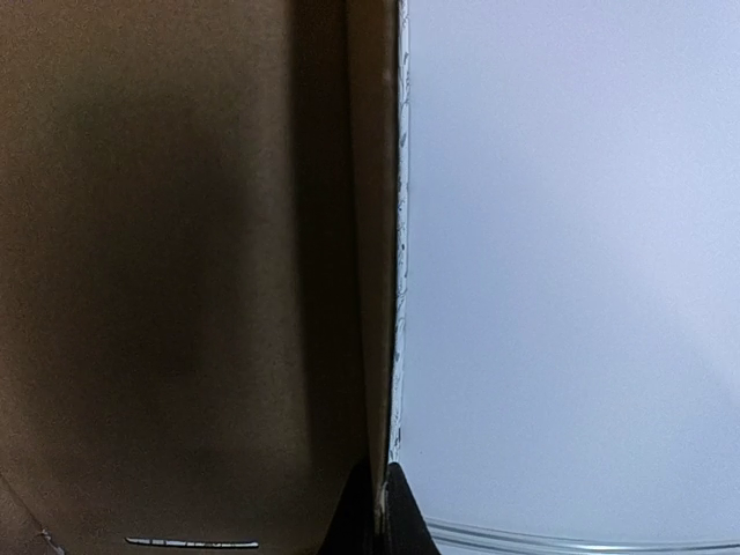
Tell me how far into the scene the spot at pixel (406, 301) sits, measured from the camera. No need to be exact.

Estimated at 21 in.

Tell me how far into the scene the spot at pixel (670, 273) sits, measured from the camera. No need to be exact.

Estimated at 15 in.

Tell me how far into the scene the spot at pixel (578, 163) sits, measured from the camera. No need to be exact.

Estimated at 16 in.

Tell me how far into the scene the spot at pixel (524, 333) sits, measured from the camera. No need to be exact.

Estimated at 19 in.

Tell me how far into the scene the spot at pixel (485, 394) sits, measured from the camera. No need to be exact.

Estimated at 20 in.

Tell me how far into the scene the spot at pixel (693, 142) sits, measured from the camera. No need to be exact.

Estimated at 14 in.

